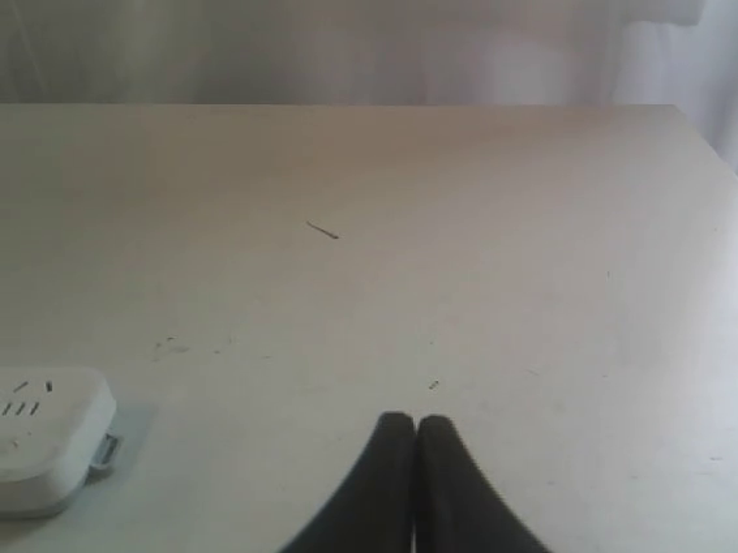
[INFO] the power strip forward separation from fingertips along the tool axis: 0.158 m
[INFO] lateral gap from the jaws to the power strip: 0.162 m left
